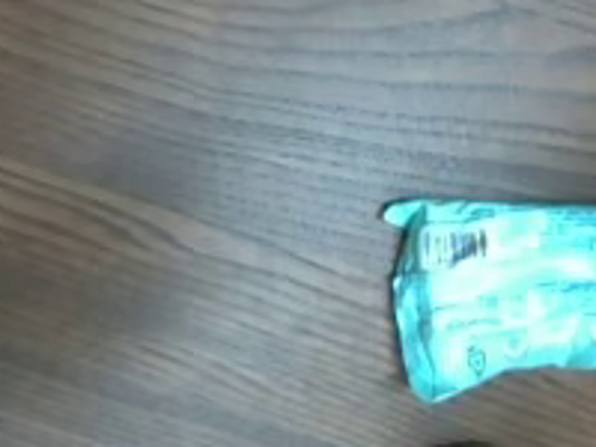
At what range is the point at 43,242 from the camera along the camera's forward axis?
37.8 centimetres

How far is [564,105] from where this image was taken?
411 millimetres

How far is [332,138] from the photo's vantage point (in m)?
0.395

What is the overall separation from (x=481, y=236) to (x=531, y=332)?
0.042m

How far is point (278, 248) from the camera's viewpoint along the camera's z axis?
0.394 m

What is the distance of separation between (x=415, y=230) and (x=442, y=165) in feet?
0.109

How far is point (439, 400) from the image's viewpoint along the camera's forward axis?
41.1cm

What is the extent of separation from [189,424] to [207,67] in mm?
145

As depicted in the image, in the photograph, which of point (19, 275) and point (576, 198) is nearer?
point (19, 275)

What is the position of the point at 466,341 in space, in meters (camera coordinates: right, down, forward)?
(0.064, 0.046, 0.385)

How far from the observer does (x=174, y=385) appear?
0.391 meters

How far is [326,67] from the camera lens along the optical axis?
39.2 centimetres

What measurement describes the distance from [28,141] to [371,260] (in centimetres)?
14.6

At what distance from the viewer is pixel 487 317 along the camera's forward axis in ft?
1.259

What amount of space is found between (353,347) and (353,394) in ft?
0.065

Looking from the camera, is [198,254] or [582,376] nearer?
[198,254]

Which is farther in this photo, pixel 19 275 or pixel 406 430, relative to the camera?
pixel 406 430

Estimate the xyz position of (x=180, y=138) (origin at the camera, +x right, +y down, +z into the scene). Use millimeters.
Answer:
(-48, -34, 384)

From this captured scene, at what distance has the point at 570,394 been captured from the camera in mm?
420

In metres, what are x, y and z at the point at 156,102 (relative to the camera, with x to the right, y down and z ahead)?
(-0.057, -0.048, 0.382)

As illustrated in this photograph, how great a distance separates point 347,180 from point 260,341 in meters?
0.074
